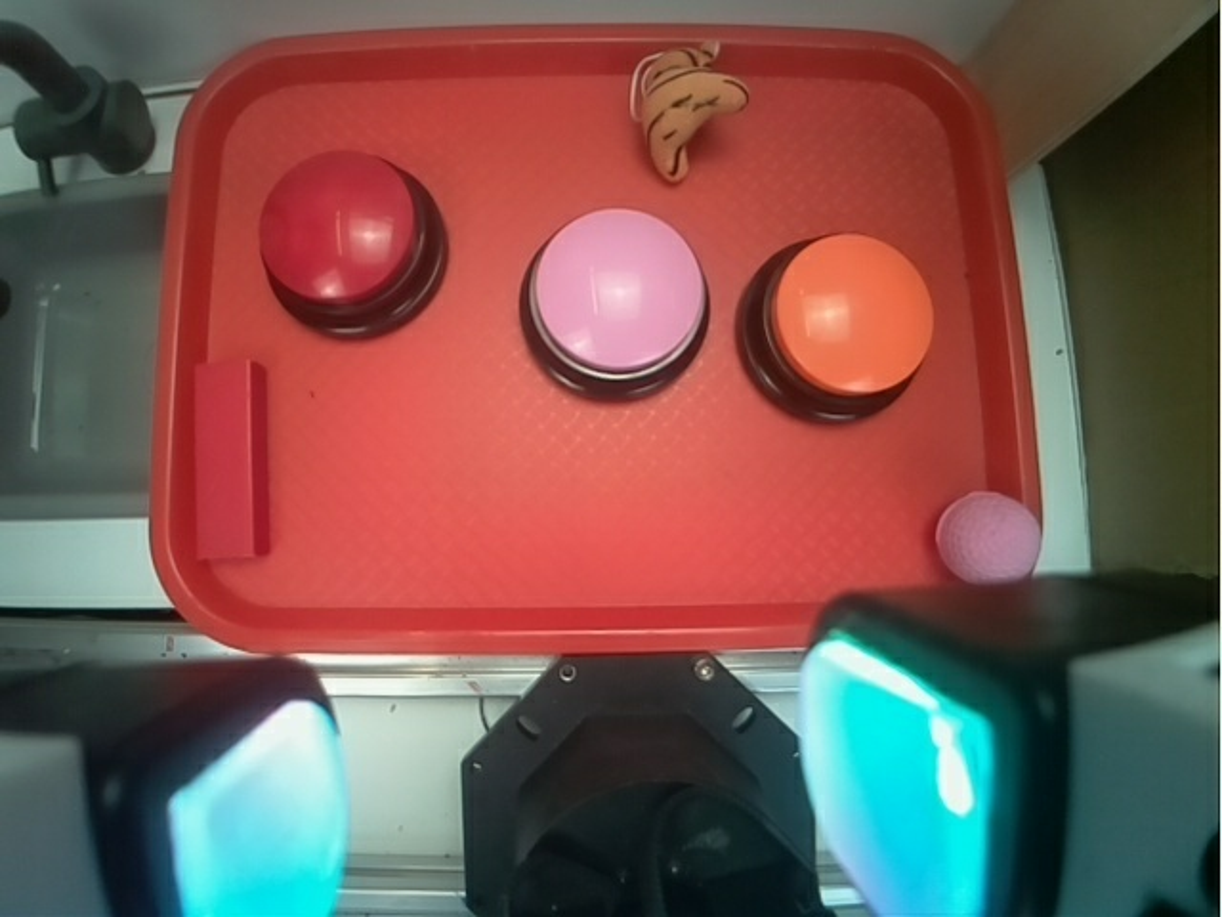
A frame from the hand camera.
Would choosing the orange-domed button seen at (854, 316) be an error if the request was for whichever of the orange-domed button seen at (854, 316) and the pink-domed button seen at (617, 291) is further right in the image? no
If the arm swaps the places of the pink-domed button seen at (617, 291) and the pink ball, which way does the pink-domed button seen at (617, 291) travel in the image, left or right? right
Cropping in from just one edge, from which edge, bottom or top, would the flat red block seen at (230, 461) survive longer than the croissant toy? top
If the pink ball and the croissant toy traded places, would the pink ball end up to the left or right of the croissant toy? left
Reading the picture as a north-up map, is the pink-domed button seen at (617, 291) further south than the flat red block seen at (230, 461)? no
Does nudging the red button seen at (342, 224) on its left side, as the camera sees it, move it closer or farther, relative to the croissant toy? closer
